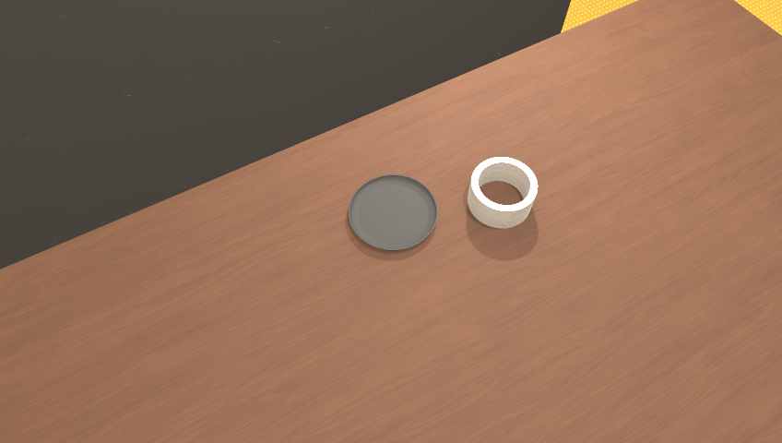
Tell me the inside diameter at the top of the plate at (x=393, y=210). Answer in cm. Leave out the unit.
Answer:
13.0
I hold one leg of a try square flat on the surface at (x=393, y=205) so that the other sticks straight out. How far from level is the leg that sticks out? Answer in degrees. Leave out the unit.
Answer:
90
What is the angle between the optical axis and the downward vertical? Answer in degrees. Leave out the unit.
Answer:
31
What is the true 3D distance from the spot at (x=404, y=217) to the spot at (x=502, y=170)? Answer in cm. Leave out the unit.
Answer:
16.7
